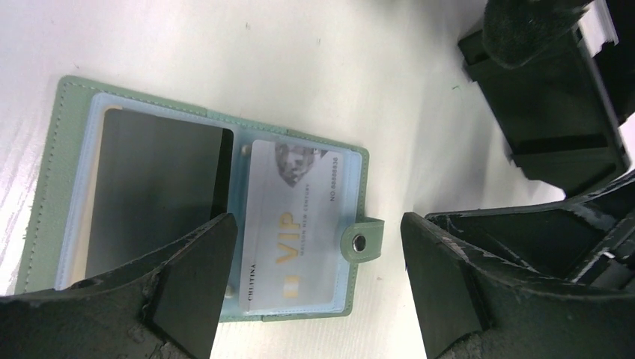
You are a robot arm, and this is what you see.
Is the target, the white credit card @ (292, 253), left or right of where the fingers are?
Left

aim check on the sage-green card holder @ (157, 164), tolerance 30 millimeters
Write 1 for yes and 0 for no.
0

Measured only along the gripper's pointing direction, how far away from the fingertips is the sage-green card holder @ (157, 164)?
17 millimeters

